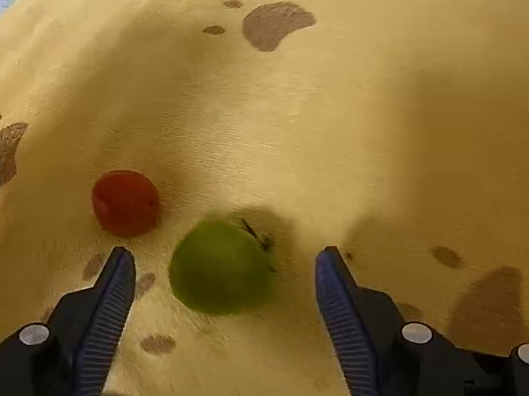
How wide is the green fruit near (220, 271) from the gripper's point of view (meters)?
roughly 0.035 m
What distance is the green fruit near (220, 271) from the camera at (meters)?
0.127 m from the camera.
